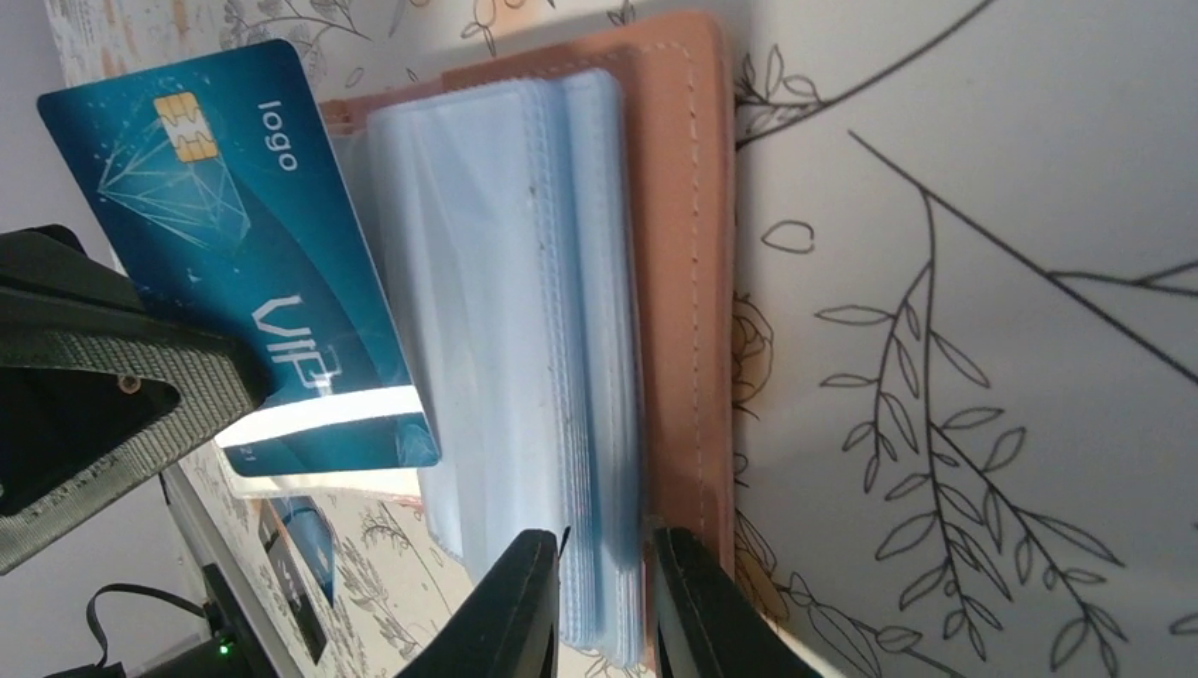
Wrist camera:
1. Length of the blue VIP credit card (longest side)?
That's around 8.5 cm.
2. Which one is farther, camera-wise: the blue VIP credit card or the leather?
That's the blue VIP credit card.
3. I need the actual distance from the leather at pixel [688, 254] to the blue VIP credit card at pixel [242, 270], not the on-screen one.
About 9.0 cm, straight-line.
